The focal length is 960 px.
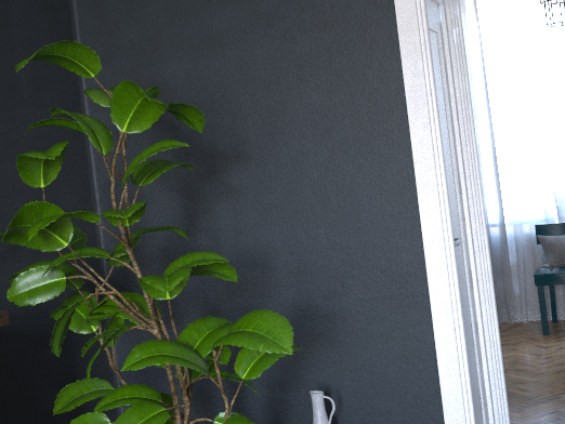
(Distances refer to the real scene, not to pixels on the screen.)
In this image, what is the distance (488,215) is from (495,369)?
3727 mm

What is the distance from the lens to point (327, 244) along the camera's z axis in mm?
3699

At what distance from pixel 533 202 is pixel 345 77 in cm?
460

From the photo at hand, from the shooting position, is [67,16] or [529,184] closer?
[67,16]

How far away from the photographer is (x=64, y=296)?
373 centimetres

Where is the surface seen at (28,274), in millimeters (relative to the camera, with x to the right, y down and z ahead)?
(-756, 185, 2863)

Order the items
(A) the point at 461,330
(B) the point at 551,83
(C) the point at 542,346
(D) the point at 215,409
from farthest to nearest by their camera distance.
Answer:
(B) the point at 551,83, (C) the point at 542,346, (D) the point at 215,409, (A) the point at 461,330

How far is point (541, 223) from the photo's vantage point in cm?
786

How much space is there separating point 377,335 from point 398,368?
0.47 feet

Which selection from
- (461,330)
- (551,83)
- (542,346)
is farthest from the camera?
(551,83)

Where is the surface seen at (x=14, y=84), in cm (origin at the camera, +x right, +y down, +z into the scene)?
(-100, -47, 354)

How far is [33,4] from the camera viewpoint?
146 inches

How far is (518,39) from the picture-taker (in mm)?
7805

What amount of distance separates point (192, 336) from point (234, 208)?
112cm

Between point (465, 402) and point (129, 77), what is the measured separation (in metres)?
1.84

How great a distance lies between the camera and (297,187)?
12.2ft

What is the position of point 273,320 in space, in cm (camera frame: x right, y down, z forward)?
(-2, 27, 244)

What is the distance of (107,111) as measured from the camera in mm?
3968

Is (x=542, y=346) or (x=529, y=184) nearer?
(x=542, y=346)

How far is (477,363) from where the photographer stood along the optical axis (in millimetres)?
4285

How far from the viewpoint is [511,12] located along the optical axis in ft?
25.6

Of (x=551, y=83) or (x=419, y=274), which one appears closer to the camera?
(x=419, y=274)

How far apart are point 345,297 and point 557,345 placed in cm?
370
